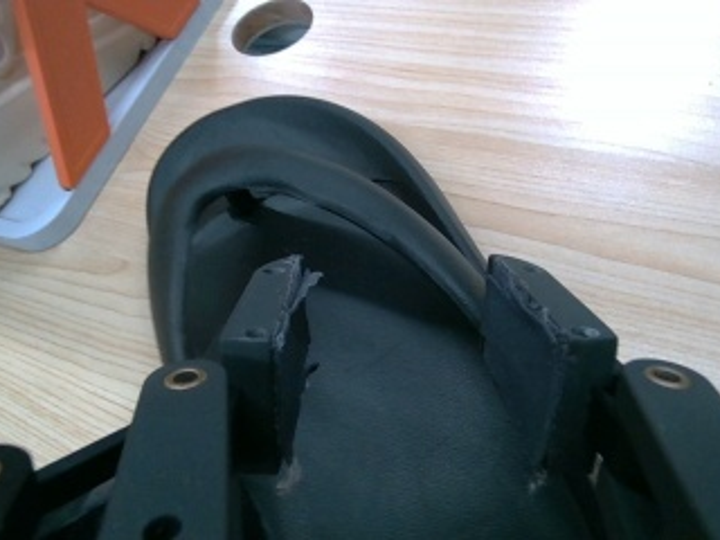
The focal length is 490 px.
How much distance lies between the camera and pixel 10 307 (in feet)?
0.74

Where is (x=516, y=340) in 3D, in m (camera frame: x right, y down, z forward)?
(0.029, 0.013, 0.090)

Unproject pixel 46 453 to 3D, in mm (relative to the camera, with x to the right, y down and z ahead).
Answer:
(-121, 71, 187)

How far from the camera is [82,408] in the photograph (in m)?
0.19

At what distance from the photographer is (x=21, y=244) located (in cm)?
23.3

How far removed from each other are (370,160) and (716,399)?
0.16 m

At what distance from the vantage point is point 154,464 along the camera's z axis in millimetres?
55

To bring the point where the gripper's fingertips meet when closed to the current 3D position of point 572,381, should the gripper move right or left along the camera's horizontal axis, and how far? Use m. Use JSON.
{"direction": "right", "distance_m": 0.024}

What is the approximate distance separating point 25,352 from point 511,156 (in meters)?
0.23

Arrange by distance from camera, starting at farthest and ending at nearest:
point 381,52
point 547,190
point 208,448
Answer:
1. point 381,52
2. point 547,190
3. point 208,448

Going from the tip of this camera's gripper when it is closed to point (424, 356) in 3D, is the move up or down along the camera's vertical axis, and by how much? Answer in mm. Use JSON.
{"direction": "down", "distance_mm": 24}

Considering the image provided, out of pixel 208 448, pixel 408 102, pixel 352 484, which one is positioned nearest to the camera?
pixel 208 448

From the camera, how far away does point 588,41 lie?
22.9 cm

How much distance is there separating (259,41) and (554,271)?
22.1cm

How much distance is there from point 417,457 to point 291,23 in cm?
26.1

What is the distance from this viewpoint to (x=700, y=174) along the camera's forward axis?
0.19 meters

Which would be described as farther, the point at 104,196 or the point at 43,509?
the point at 104,196

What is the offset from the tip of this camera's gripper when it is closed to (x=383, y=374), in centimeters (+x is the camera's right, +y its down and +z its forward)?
(0.0, 3.0, 5.8)

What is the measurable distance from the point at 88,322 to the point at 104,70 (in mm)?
139

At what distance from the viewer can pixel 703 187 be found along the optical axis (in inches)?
7.22

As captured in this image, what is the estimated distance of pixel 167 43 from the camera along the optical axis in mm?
276

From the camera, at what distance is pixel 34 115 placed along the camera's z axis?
0.784ft

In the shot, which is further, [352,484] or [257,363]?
[352,484]

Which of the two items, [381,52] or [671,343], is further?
[381,52]

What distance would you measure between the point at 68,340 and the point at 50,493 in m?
0.17

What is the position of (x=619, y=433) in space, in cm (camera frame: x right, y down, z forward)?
(3.6, 2.3, 6.8)

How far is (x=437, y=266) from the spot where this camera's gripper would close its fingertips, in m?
0.02
